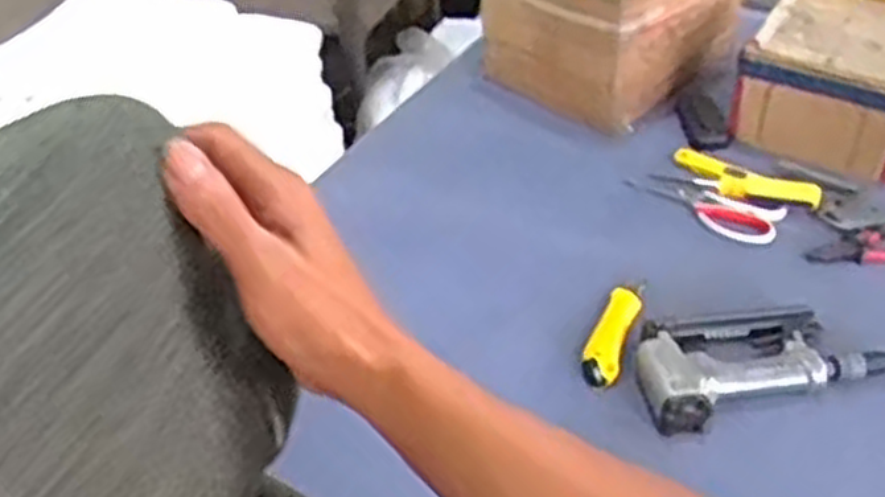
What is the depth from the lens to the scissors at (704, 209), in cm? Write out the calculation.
Edges: (624, 181), (776, 225)
True span parallel to the image plane ~ 18.8 cm
Span in pixels = sqrt((776 - 624)**2 + (225 - 181)**2) = 158 px
Focal length ~ 1010 px
Depth = focal length * true span / span in pixels = 1010 * 18.8 / 158 = 120.2 cm
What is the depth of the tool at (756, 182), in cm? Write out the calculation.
Edges: (673, 160), (823, 203)
True span parallel to the image plane ~ 18.8 cm
Span in pixels = sqrt((823 - 673)**2 + (203 - 160)**2) = 156 px
Depth = focal length * true span / span in pixels = 1010 * 18.8 / 156 = 121.7 cm
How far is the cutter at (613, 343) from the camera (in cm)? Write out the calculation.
Edges: (629, 284), (593, 387)
True span parallel to the image plane ~ 11.2 cm
Span in pixels = sqrt((629 - 593)**2 + (387 - 284)**2) = 109 px
Depth = focal length * true span / span in pixels = 1010 * 11.2 / 109 = 103.8 cm
